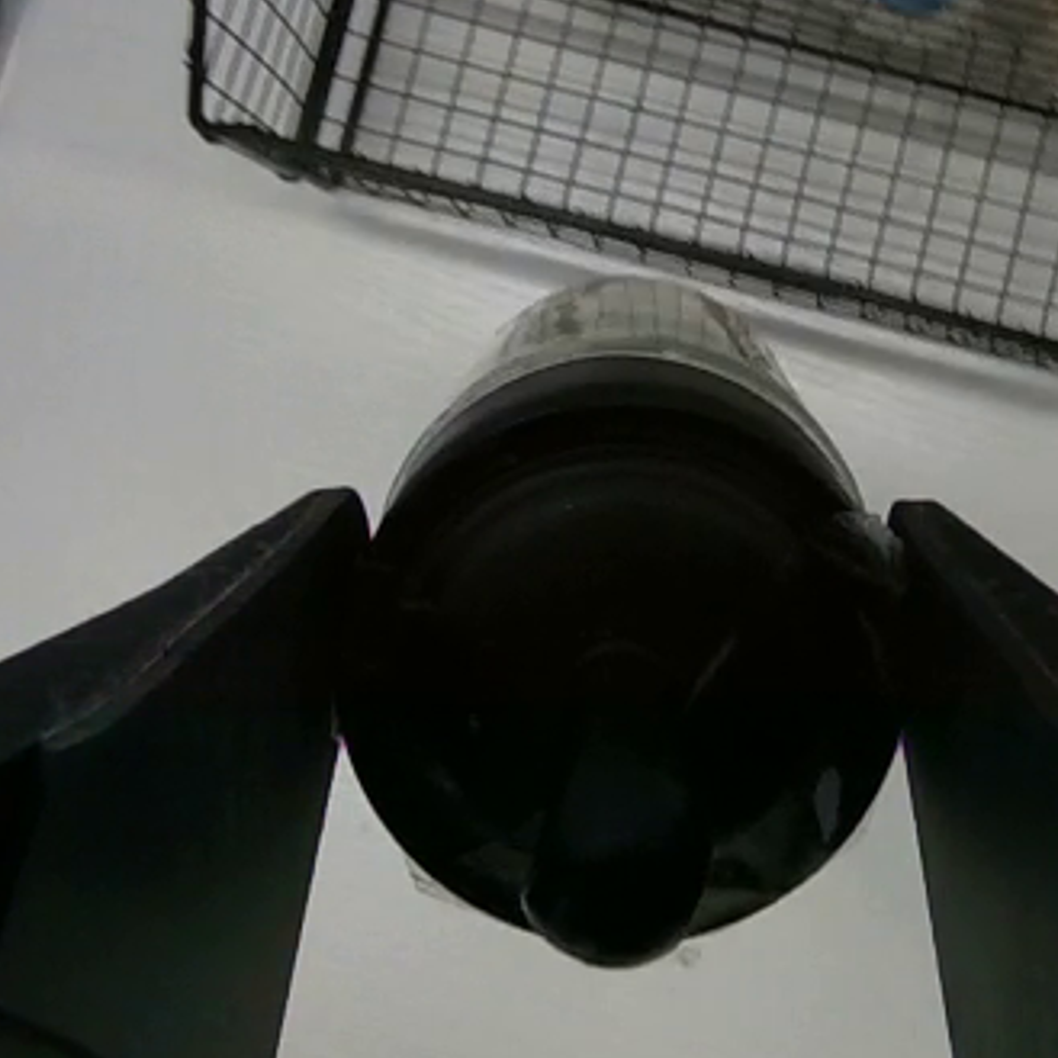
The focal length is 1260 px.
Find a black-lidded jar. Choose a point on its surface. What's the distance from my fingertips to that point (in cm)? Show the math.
Where the fingertips would meet: pixel (627, 520), depth ≈ 14.9 cm
Black-lidded jar: pixel (619, 664), depth ≈ 11.6 cm
Forward = object depth − fingertip depth = 11.6 − 14.9 = -3.3 cm
Right of the fingertips ≈ 0.0 cm
Down from the fingertips ≈ 1.0 cm
Total distance = √(forward² + right² + down²) = √((-3.3)² + 0.0² + 1.0²) = 3.4 cm
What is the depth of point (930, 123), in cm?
39.9
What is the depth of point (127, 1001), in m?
0.086
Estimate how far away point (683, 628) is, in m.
0.121
